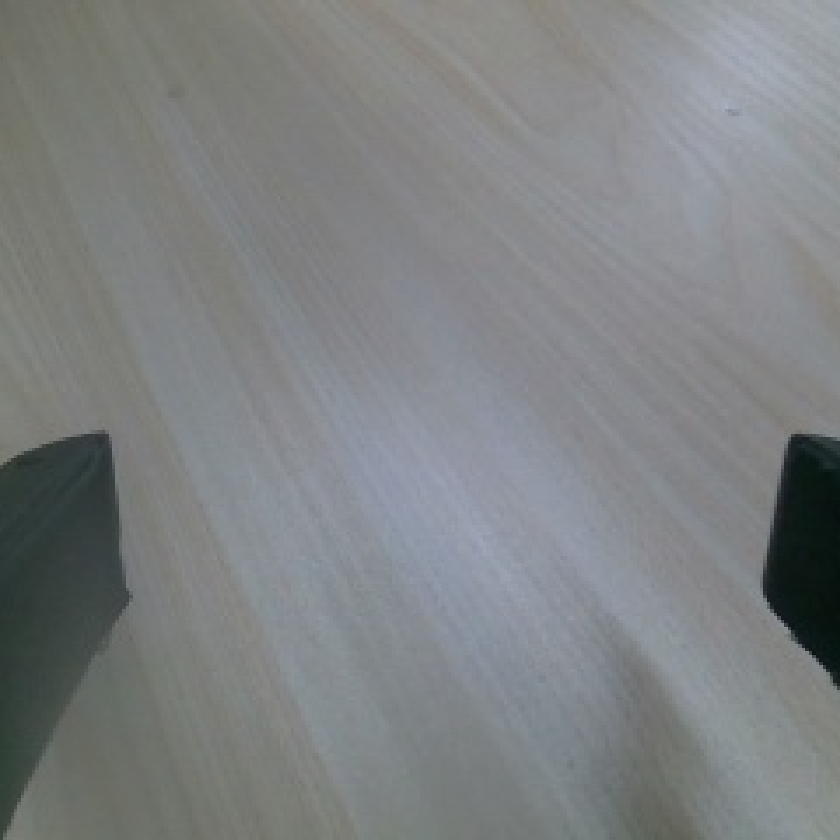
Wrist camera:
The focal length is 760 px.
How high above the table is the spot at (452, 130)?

approx. 0.0 centimetres

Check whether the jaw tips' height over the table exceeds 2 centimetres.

yes

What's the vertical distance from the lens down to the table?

approx. 14.0 centimetres

